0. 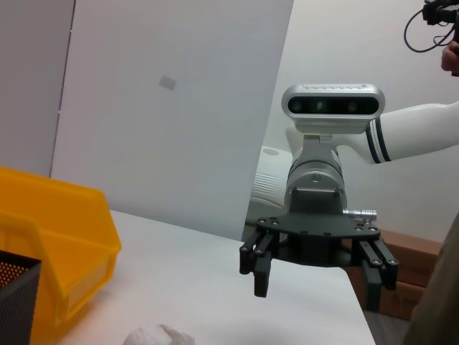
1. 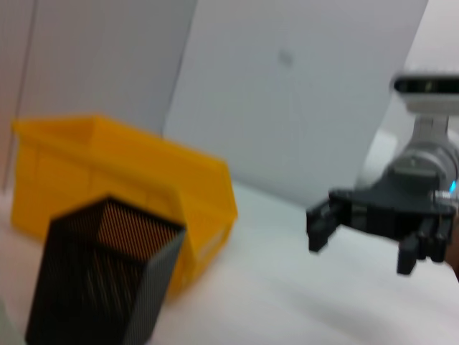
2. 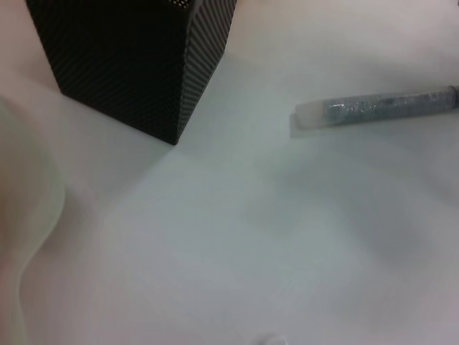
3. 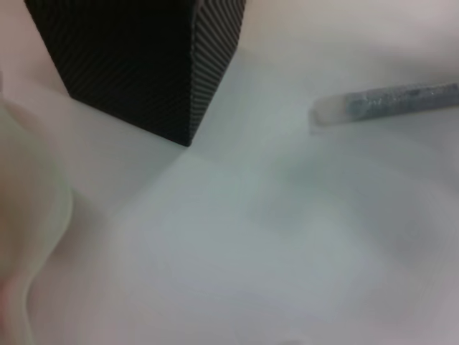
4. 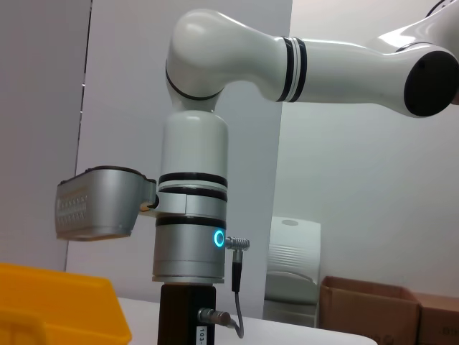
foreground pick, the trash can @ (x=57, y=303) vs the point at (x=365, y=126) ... The trash can @ (x=57, y=303).
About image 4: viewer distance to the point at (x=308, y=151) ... 110.4in.
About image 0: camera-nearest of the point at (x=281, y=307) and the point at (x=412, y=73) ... The point at (x=281, y=307).
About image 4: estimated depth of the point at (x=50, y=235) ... 32.3in.
